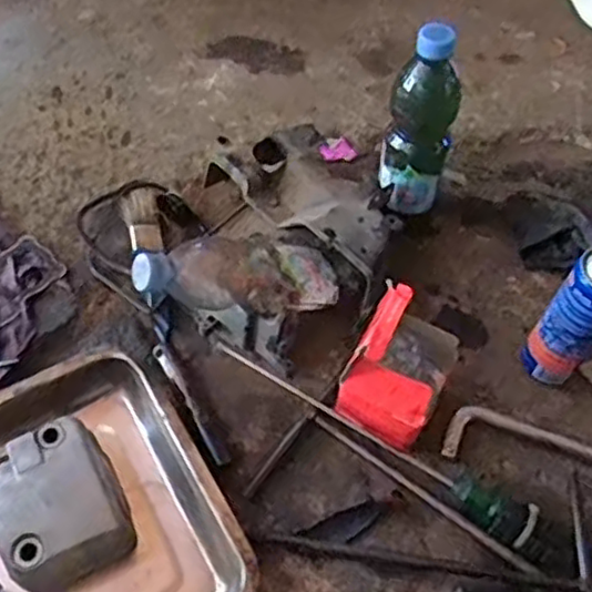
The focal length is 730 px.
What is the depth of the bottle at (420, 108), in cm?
71.7
